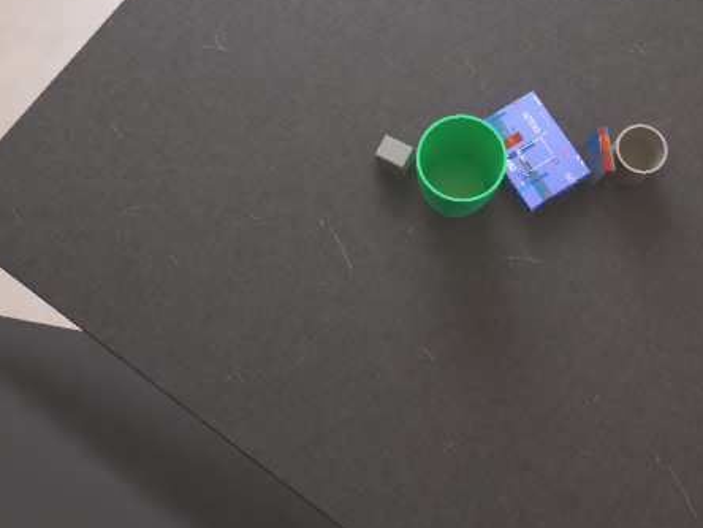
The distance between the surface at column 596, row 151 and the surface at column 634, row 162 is 0.056 metres.
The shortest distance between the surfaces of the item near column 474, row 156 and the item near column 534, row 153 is 0.011 metres.
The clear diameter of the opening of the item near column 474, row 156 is 0.070 metres.
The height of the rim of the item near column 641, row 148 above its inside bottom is 0.043 metres.
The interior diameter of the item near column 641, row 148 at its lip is 0.042 metres.
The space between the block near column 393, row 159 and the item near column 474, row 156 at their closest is 0.015 metres.
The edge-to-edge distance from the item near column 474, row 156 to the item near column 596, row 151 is 0.093 metres.
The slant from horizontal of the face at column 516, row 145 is 0°.
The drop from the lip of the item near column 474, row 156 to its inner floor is 0.090 metres.
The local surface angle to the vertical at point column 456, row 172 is 90°.
